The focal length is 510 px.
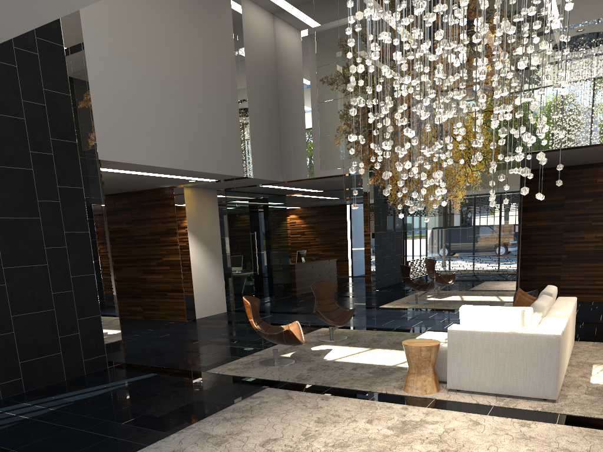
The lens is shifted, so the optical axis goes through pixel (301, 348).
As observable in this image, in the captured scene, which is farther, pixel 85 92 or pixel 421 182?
pixel 421 182

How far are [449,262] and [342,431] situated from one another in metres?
5.86

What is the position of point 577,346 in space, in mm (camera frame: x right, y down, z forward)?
(3753, -21, 6892)

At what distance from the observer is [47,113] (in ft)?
20.1

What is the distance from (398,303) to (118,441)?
6690mm

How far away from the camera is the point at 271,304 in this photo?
42.7ft

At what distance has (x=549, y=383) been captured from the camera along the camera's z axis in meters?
4.74

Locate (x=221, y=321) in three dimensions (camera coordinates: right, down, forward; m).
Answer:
(-1.69, -0.55, 10.68)

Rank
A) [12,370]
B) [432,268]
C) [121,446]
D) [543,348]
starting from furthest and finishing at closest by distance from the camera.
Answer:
[432,268]
[12,370]
[543,348]
[121,446]

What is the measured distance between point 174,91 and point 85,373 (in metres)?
4.53

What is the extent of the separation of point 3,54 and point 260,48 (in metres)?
5.32

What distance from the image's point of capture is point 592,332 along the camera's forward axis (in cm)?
777

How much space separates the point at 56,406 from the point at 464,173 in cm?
663

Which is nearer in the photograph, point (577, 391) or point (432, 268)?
point (577, 391)

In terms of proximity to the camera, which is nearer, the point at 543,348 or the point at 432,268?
the point at 543,348

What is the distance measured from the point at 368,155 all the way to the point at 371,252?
1943 millimetres

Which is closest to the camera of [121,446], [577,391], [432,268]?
[121,446]

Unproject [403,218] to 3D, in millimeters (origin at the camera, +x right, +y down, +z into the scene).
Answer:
(1718, -2184, 8536)

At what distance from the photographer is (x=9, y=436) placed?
465 cm

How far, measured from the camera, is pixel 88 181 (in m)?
6.67

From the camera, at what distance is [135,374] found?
21.9 ft

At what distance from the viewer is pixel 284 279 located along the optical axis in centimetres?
1416

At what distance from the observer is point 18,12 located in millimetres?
2493
